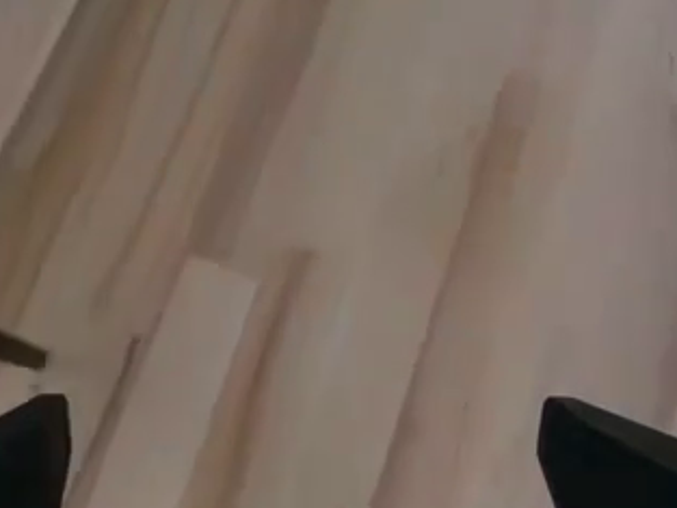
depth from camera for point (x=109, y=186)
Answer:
0.374 m
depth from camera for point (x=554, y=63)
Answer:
0.427 m
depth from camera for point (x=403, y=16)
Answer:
0.422 m
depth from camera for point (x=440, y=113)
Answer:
0.410 m
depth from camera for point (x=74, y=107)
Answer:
0.382 m
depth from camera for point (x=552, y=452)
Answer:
0.108 m
